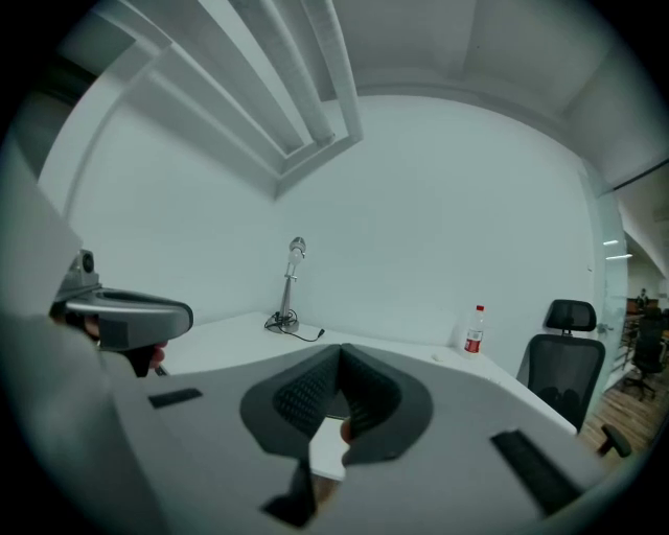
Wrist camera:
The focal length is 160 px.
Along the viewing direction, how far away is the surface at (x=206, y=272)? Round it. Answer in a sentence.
Measured from the camera, the surface at (x=206, y=272) is 58 cm away.
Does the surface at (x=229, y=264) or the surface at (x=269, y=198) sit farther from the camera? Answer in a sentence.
Between the surface at (x=229, y=264) and the surface at (x=269, y=198), the more distant from the lens is the surface at (x=269, y=198).
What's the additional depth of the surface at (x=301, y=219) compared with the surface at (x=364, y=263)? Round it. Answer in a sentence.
In this image, the surface at (x=301, y=219) is behind the surface at (x=364, y=263) by roughly 12 cm.
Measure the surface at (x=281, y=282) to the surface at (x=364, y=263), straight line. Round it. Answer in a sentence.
A string stretched from the surface at (x=281, y=282) to the surface at (x=364, y=263) would measure 48 cm.
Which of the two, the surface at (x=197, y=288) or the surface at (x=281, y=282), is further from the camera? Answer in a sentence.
In this photo, of the surface at (x=197, y=288) and the surface at (x=281, y=282), the more distant one is the surface at (x=281, y=282).
